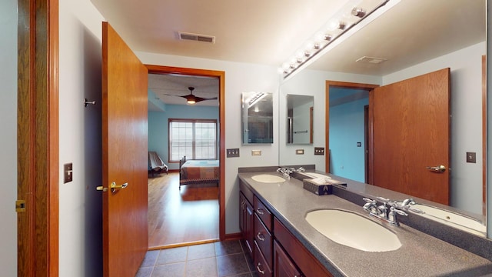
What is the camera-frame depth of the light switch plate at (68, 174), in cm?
104.5
